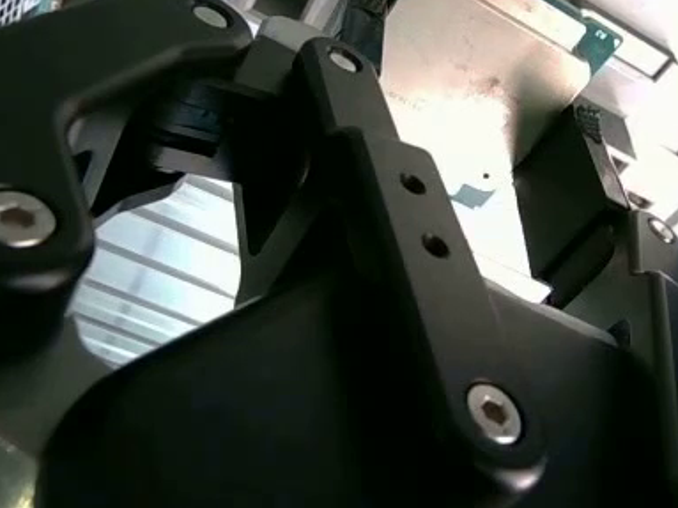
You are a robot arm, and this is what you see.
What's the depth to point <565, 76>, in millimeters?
141 mm.
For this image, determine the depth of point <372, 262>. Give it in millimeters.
80 mm.
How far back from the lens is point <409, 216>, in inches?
3.3 in.
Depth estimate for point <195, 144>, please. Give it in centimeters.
10.9 cm.
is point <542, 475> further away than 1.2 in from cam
Yes.
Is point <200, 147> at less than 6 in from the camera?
Yes.
